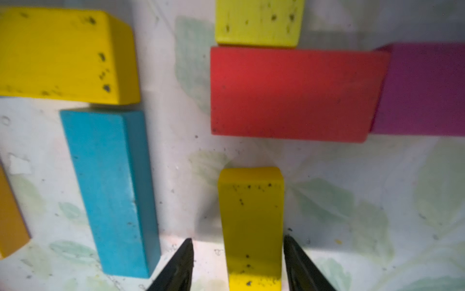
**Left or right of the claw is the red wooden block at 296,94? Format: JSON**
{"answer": "right"}

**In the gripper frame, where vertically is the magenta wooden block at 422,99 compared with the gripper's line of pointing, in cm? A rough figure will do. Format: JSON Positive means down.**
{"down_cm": -8}

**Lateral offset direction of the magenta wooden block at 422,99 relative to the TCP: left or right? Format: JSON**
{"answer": "right"}

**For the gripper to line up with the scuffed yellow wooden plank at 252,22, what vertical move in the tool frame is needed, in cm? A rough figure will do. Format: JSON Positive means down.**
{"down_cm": -10}

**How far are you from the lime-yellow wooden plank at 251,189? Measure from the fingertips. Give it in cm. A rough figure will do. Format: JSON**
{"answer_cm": 4}

